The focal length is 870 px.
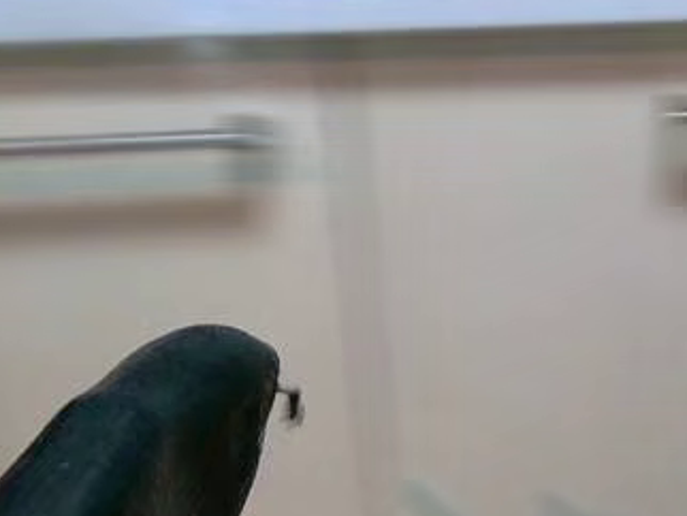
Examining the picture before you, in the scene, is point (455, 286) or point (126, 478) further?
point (455, 286)

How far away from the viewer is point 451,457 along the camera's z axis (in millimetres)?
600

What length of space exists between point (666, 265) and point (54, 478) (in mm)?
507

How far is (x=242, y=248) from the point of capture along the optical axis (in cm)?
53.6

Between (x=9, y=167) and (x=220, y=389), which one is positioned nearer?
(x=220, y=389)

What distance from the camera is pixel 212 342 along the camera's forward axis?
9.6cm

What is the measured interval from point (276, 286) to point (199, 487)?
1.521 feet

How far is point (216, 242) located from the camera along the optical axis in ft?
1.754

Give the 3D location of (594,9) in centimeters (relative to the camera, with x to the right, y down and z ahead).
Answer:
(13.2, -13.1, 44.7)

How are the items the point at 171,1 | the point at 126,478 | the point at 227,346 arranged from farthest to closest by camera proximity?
the point at 171,1
the point at 227,346
the point at 126,478

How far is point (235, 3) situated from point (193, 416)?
411 millimetres

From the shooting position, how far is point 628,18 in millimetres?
448

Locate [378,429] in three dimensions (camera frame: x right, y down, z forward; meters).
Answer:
(0.025, 0.118, 0.592)

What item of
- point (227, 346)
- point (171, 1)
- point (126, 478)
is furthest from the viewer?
point (171, 1)

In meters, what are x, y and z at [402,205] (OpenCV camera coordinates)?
(0.036, -0.031, 0.519)

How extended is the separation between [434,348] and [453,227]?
8.7 cm

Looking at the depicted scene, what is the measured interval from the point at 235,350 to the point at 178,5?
0.402 metres

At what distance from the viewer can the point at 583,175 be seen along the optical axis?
1.646 feet

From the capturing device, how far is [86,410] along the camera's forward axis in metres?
0.077

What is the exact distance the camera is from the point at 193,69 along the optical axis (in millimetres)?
490

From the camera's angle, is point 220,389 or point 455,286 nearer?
point 220,389

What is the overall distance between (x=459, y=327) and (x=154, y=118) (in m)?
0.221

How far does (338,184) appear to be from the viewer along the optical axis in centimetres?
51.5
